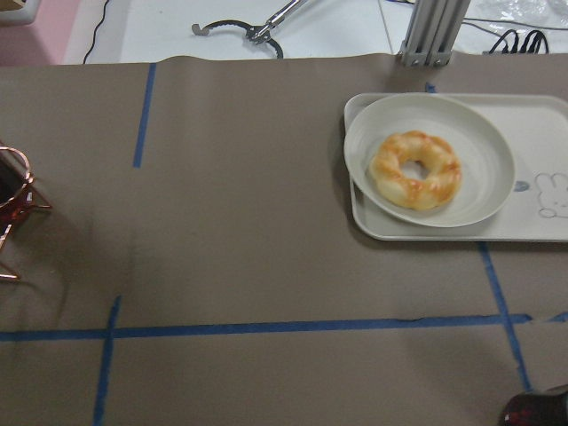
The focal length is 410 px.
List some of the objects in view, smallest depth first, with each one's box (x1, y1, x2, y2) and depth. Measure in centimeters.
- bread ring: [369, 130, 462, 210], 45.7 cm
- dark red object: [0, 147, 35, 230], 47.0 cm
- white plate: [344, 93, 515, 227], 48.0 cm
- copper wire stand: [0, 142, 52, 281], 48.6 cm
- white tray: [344, 93, 568, 241], 49.4 cm
- metal clamp: [192, 0, 307, 59], 75.3 cm

